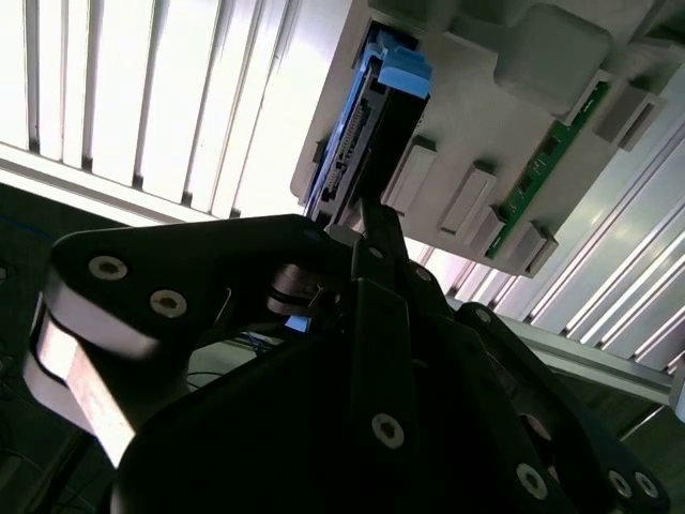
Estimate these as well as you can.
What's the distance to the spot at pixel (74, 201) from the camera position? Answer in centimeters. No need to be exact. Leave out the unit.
34
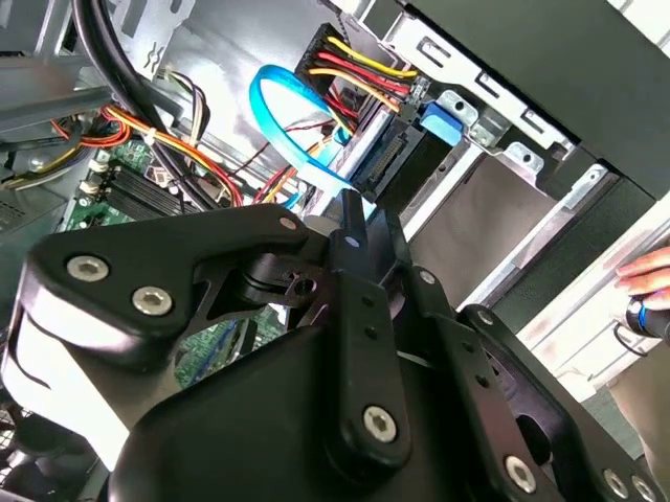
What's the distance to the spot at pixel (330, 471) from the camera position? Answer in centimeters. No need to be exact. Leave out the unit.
6
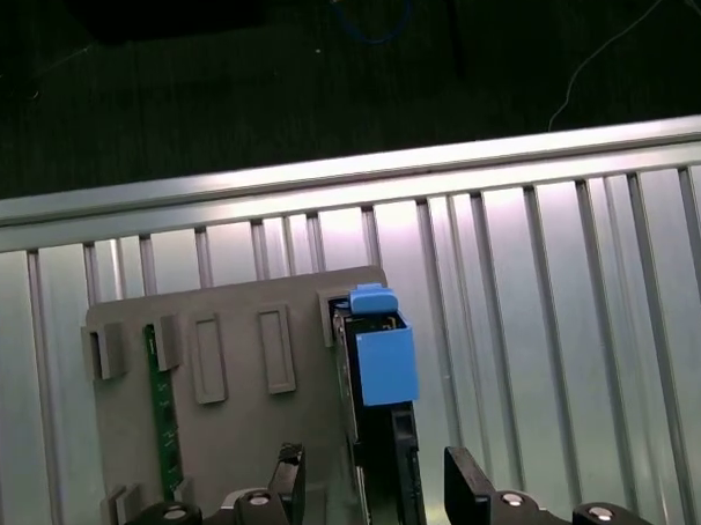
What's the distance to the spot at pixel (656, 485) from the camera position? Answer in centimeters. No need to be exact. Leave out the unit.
32
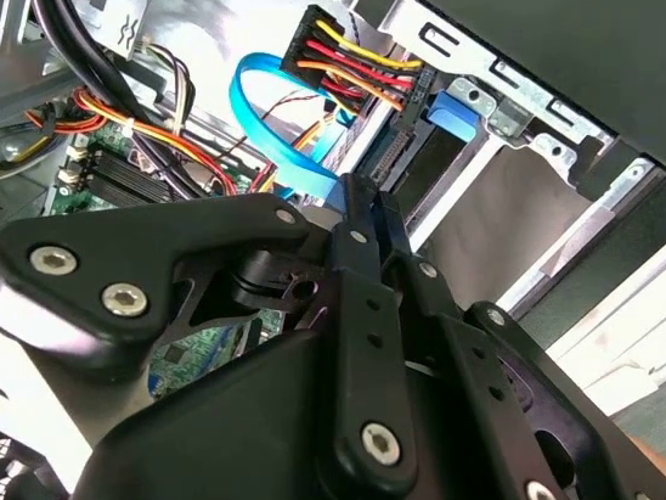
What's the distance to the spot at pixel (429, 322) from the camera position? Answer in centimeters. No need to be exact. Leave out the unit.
10
